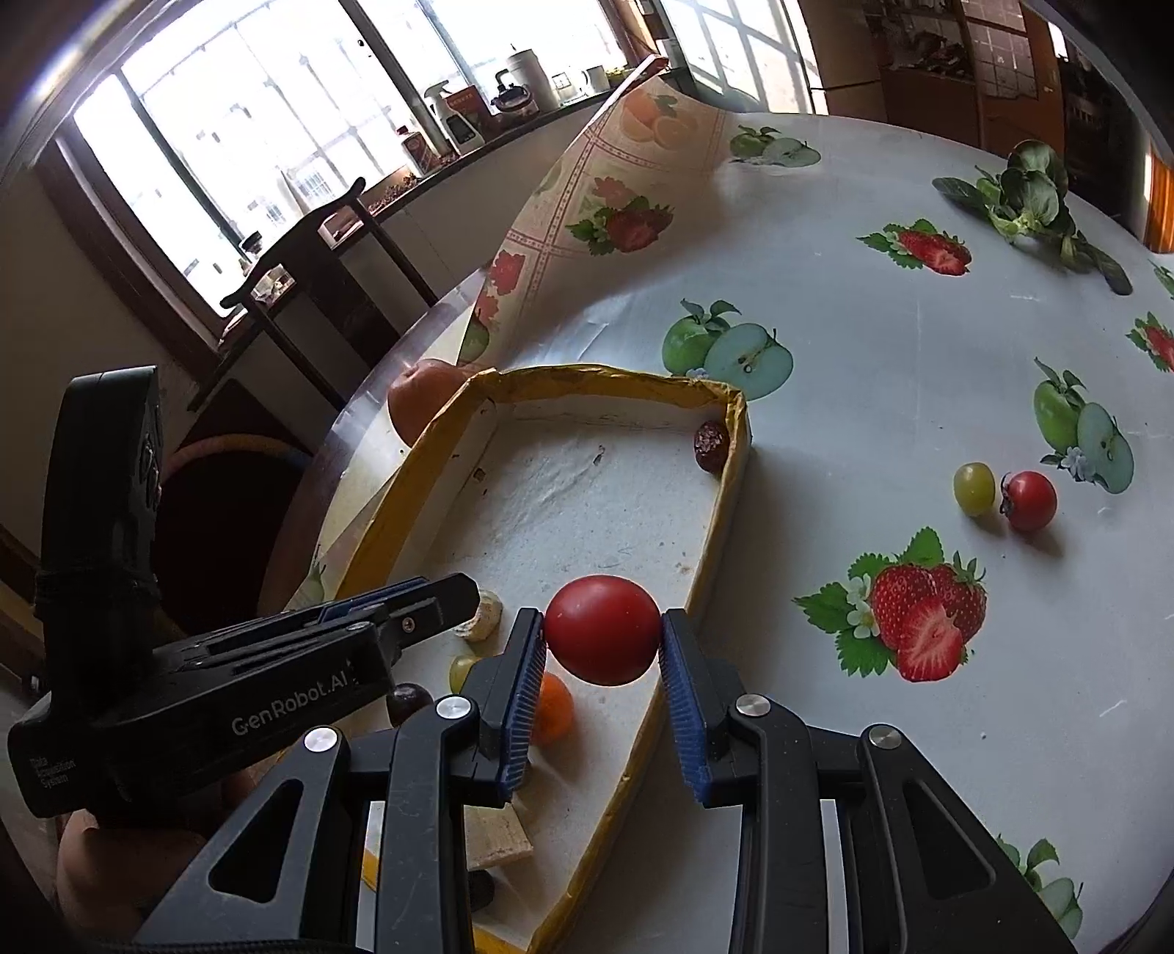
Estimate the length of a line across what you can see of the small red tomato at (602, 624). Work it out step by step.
Actual size ~ 2.8 cm
Endpoints: (602, 575), (602, 685)
Size in pixels = 685 - 575 = 110 px
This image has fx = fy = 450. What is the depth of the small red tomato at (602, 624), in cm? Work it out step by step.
Distance = focal length * actual size / size in pixels = 450 * 2.8 / 110 = 11.5 cm
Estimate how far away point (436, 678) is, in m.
0.231
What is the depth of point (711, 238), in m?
0.309
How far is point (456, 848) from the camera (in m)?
0.046
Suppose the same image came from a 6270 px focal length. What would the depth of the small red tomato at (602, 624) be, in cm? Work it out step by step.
Distance = focal length * actual size / size in pixels = 6270 * 2.8 / 110 = 159.6 cm
